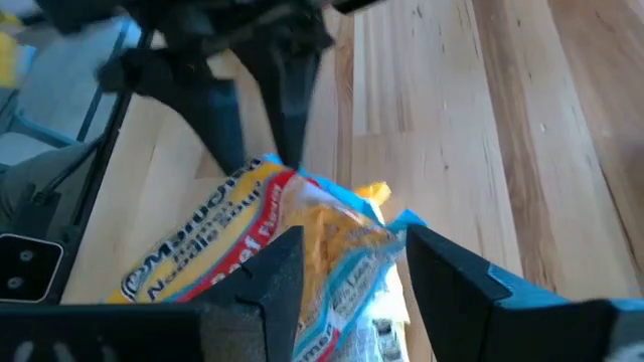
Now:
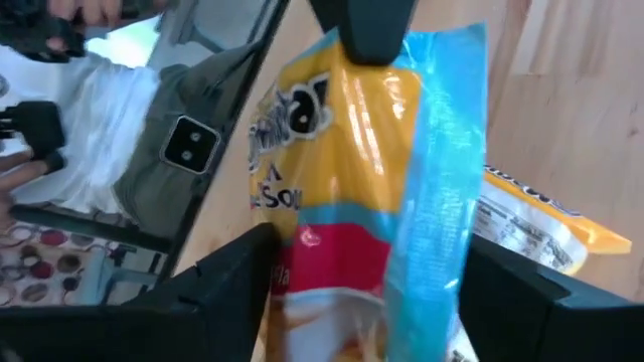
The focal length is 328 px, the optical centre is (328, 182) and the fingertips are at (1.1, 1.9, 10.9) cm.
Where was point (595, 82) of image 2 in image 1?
[412, 135]
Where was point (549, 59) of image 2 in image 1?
[378, 122]
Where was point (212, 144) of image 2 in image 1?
[56, 260]
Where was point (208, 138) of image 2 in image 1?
[48, 253]
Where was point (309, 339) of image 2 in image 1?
out of view
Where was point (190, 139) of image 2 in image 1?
[19, 260]
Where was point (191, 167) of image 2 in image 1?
[24, 297]
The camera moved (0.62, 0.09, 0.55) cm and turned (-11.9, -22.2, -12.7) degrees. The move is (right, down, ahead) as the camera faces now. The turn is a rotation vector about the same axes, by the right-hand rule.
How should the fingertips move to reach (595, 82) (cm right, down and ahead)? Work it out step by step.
Same point in image 1: (412, 135)
Lens distortion: small
Corrected for the turn = (412, 135) rotated by (11.9, 22.2, 12.7) degrees = (601, 86)
Shift in x = 601 - 595 = 6 px, too small to triangulate
Depth ≈ 15.5 cm
Right of the camera ≈ 12.8 cm
Down from the camera ≈ -4.8 cm
Offset = (right, down, depth) - fingertips = (12.8, -4.8, 15.5) - (1.1, 1.9, 10.9) = (11.7, -6.7, 4.6) cm
Would closing now pinch that exact spot? no
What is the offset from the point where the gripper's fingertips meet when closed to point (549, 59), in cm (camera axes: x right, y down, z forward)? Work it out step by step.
Same point in image 1: (378, 122)
Lens distortion: small
Corrected for the turn = (378, 122) rotated by (11.9, 22.2, 12.7) degrees = (557, 63)
Shift in x = 557 - 549 = 8 px, too small to triangulate
Depth ≈ 17.0 cm
Right of the camera ≈ 11.6 cm
Down from the camera ≈ -6.5 cm
Offset = (right, down, depth) - fingertips = (11.6, -6.5, 17.0) - (1.1, 1.9, 10.9) = (10.5, -8.4, 6.1) cm
Would closing now pinch that exact spot? no
